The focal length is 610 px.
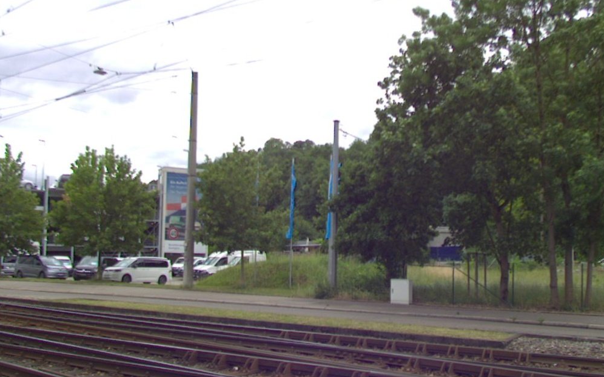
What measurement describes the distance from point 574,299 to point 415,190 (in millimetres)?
6619

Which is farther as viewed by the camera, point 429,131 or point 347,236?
point 347,236

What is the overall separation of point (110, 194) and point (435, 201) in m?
21.2

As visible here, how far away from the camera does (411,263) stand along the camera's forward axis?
26695mm

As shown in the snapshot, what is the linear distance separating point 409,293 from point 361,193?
4596 millimetres

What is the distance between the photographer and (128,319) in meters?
15.3

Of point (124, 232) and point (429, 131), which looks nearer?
point (429, 131)

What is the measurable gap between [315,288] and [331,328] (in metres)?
13.8

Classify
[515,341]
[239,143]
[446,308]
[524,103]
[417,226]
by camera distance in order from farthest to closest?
[239,143]
[417,226]
[446,308]
[524,103]
[515,341]

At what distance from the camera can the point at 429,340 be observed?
11693 millimetres

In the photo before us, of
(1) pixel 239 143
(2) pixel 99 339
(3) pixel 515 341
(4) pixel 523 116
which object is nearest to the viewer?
(3) pixel 515 341

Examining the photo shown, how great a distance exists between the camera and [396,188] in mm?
22717

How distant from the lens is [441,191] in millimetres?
22134

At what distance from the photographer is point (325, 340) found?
467 inches

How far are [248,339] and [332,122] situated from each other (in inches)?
661

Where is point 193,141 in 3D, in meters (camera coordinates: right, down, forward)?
(-5.68, -2.38, 32.25)

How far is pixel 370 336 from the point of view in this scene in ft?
40.7

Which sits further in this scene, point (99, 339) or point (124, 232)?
point (124, 232)

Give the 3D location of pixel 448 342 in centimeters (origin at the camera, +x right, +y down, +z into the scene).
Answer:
(285, 289, 1152)

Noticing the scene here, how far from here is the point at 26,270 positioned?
47.4m

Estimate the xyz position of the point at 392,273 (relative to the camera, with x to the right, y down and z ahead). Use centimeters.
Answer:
(395, 358, 2611)

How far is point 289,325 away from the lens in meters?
13.6

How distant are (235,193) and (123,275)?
15.2 m
